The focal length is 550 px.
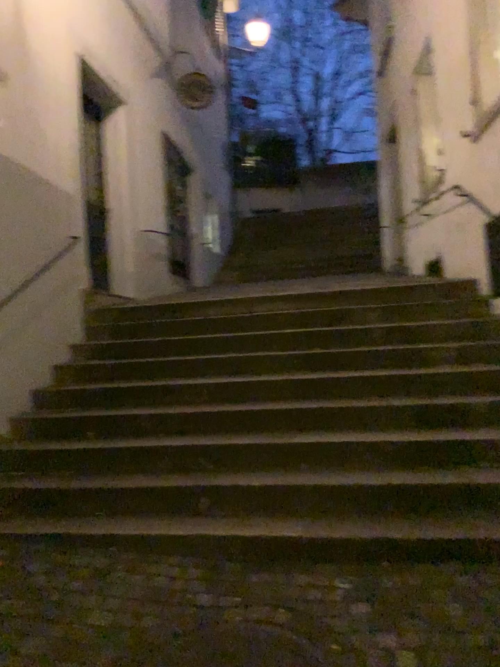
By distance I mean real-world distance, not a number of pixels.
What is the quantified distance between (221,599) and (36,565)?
36.2 inches

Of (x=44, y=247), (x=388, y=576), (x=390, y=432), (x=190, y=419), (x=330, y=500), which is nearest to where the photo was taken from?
(x=388, y=576)

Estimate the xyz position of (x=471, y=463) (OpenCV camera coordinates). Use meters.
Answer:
(1.21, 0.75, 2.98)

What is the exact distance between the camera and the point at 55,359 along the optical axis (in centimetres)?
443

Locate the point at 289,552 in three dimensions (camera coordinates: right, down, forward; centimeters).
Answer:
(19, 109, 265)

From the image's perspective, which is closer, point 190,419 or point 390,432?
point 390,432

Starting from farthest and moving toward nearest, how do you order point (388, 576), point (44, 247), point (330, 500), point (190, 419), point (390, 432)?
point (44, 247) > point (190, 419) > point (390, 432) > point (330, 500) > point (388, 576)

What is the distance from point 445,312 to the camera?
14.4 feet

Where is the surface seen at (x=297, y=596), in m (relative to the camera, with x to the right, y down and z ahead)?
(0.20, 1.14, 2.32)

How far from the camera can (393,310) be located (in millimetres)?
4660

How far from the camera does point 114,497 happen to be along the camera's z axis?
10.5 ft

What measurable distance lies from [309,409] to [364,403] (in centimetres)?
36

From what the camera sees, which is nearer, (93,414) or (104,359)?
(93,414)

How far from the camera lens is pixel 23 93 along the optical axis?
418cm

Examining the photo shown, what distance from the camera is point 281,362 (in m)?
4.30

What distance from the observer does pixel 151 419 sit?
379cm

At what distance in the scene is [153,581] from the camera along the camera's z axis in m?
2.47

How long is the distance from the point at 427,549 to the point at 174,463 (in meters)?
1.57

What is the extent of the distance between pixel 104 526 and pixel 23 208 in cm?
249

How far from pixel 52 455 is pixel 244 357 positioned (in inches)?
64.0

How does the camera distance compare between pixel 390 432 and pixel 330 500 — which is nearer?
pixel 330 500

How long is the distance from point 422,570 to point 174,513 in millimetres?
1317

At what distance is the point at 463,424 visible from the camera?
3318 millimetres
